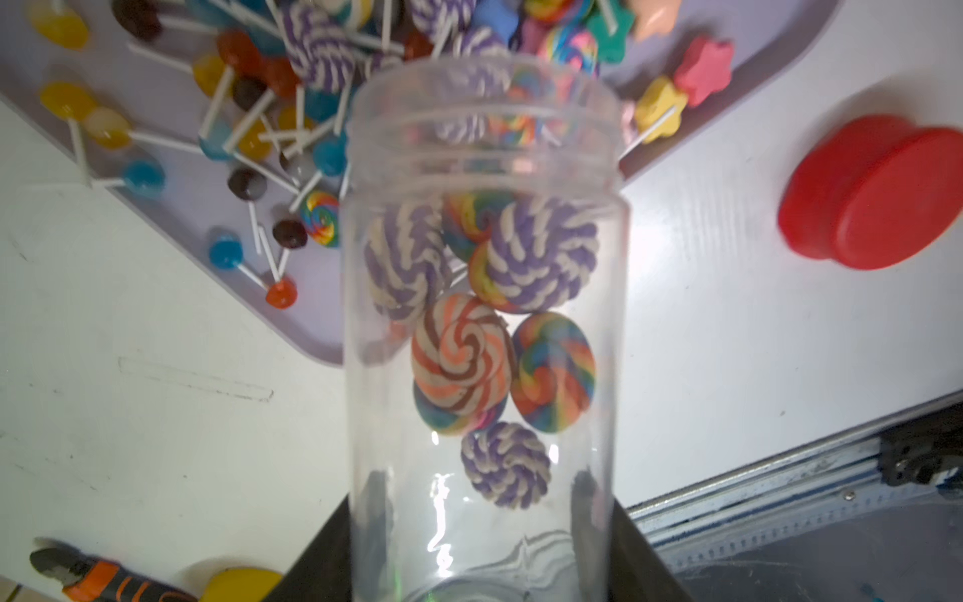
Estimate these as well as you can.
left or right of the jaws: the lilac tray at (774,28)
right
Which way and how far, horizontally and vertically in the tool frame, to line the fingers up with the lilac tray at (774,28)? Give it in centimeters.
right 12.9 cm and up 12.1 cm
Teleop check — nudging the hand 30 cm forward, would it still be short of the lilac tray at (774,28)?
no
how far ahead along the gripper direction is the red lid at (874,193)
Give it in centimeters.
approximately 10.2 cm
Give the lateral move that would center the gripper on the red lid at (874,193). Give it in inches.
right 7.4 in
